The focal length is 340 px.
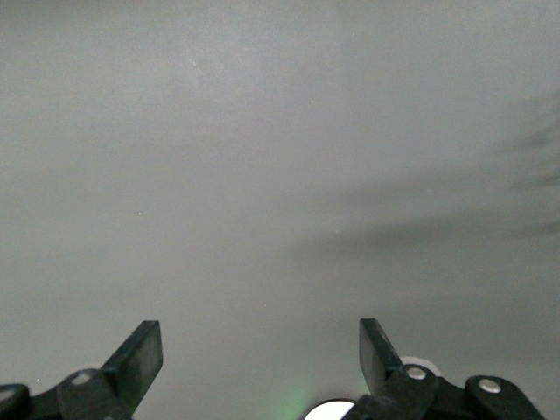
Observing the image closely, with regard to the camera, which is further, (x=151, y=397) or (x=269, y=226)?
(x=151, y=397)

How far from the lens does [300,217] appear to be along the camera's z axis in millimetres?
549

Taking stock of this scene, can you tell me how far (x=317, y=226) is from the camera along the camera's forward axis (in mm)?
552

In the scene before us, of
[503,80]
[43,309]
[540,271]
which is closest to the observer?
[503,80]

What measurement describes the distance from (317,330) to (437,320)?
0.693 feet

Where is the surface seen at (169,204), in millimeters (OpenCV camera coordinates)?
(-185, -15, 552)

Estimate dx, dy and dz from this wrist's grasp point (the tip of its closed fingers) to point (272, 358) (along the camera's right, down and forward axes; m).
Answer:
(-0.009, 0.208, 0.468)

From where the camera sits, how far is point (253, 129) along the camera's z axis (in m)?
0.51

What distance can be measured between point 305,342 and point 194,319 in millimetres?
207

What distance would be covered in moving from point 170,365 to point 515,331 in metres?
0.63

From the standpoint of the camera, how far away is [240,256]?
574 millimetres

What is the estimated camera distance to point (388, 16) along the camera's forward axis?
46.0 centimetres

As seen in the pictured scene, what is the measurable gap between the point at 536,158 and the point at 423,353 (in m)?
0.38

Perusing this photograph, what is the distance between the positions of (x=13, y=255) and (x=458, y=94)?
2.546 ft

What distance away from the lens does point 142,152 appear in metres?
0.53

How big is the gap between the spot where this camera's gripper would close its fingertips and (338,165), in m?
0.40

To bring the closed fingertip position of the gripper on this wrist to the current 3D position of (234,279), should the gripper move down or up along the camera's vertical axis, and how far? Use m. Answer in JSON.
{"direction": "down", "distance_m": 0.052}

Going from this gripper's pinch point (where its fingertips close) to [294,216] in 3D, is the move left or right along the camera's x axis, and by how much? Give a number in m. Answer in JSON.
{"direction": "right", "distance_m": 0.029}

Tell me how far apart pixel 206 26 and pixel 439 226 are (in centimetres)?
46.3

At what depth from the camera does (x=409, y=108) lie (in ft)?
1.62

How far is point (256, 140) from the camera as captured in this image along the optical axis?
51.6cm

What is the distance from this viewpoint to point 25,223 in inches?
22.55

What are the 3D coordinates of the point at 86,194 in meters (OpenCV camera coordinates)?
(-0.323, -0.031, 0.554)

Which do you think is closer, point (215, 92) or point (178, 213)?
point (215, 92)

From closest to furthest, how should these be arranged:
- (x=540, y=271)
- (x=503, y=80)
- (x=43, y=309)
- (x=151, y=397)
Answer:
(x=503, y=80)
(x=540, y=271)
(x=43, y=309)
(x=151, y=397)

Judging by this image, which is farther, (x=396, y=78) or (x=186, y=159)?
(x=186, y=159)

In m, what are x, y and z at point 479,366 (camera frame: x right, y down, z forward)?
(0.362, 0.280, 0.616)
